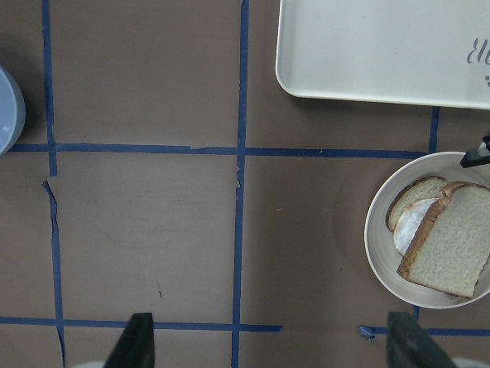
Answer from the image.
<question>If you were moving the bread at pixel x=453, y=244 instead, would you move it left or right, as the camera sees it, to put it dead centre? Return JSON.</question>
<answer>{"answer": "left"}</answer>
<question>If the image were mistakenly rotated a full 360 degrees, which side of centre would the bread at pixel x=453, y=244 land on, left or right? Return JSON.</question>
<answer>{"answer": "right"}</answer>
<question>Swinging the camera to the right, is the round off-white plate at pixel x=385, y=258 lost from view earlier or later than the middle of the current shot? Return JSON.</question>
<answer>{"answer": "later"}</answer>
